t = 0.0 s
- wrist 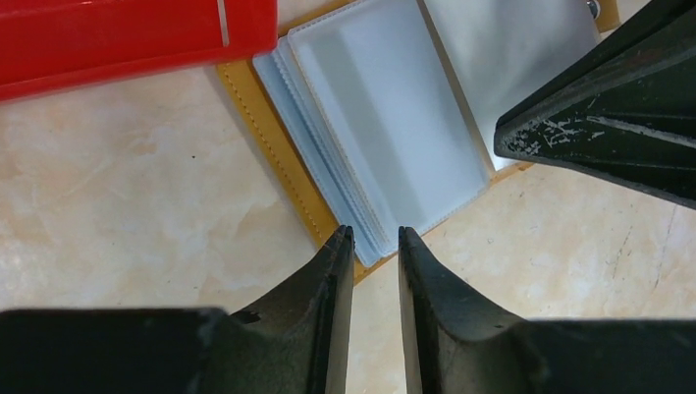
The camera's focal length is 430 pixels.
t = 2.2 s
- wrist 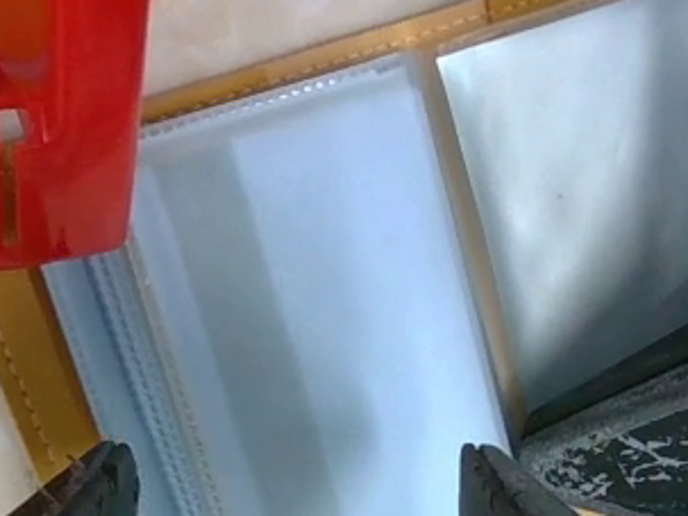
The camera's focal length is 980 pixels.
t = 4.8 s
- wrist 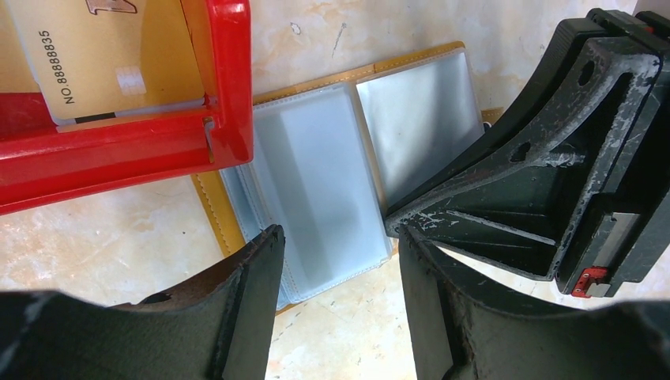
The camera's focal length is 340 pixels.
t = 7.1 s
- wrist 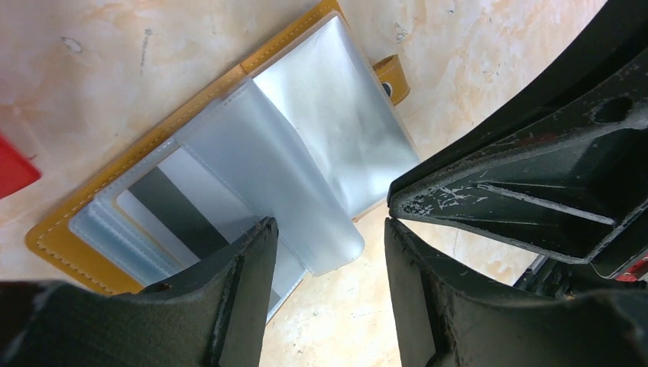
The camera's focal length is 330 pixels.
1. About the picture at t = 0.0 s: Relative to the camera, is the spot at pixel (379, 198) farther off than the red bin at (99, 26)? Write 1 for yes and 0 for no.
1
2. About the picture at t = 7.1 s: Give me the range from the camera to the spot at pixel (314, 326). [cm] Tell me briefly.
19.0 centimetres, roughly.
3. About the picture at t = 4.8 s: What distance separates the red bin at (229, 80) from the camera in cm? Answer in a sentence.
The camera is 10.6 centimetres from the red bin at (229, 80).
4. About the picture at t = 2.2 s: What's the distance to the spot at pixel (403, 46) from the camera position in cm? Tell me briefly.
17.8 centimetres.
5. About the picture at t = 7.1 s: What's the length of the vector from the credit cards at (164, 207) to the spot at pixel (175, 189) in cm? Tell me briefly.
0.8 centimetres
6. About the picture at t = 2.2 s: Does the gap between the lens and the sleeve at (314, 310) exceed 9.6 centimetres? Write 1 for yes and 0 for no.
1
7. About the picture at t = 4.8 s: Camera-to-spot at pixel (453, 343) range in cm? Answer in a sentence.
Its depth is about 7.8 centimetres.
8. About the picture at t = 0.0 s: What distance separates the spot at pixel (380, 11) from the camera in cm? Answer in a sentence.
The spot at pixel (380, 11) sits about 15.9 centimetres away.
